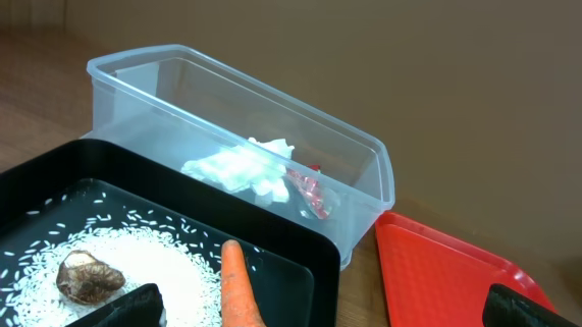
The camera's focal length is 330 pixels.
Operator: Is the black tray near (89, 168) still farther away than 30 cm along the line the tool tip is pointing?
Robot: no
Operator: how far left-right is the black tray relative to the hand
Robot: 22.7 cm to the left
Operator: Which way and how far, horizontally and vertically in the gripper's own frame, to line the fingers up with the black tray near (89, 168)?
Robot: 22.7 cm to the left, 5.2 cm down
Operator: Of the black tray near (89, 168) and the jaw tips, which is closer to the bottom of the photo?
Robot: the jaw tips
